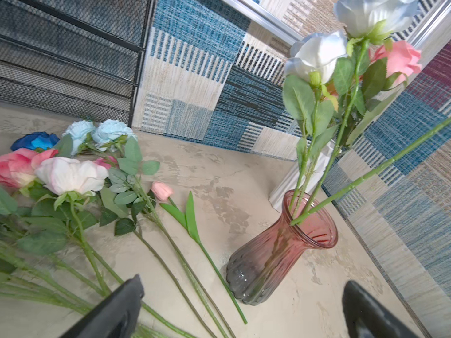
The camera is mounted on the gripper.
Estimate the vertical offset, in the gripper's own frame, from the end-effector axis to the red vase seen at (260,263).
down 197 millimeters
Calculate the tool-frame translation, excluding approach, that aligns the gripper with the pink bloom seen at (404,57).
right 222 millimeters, up 96 millimeters
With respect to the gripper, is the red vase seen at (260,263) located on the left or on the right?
right
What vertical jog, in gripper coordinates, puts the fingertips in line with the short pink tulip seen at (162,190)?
down 140 millimeters
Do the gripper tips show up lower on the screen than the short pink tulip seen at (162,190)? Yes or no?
yes
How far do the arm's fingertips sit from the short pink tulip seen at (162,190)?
393 millimeters
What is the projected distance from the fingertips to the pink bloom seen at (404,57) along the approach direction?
261 millimeters
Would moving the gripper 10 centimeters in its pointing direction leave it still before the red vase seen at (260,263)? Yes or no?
yes
